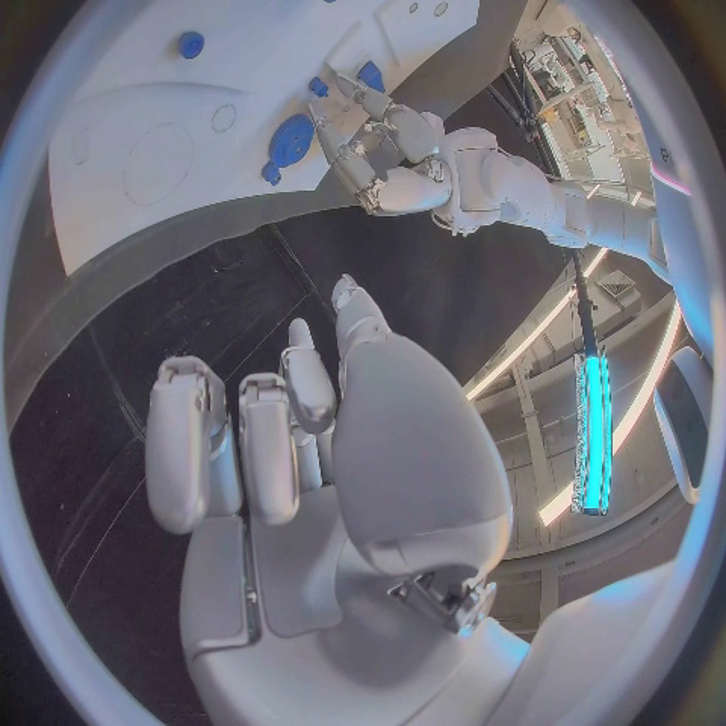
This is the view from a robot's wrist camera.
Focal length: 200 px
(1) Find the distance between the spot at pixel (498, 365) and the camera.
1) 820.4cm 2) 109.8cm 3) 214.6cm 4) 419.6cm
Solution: 3
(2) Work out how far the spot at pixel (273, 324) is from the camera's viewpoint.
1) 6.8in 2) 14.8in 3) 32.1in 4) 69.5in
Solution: 3
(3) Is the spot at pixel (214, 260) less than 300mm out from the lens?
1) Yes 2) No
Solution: 2
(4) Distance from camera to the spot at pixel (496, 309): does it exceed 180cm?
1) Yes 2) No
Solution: 2
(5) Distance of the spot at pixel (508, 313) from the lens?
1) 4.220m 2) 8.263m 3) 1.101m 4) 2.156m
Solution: 3
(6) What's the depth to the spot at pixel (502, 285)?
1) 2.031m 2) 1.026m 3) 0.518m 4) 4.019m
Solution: 2
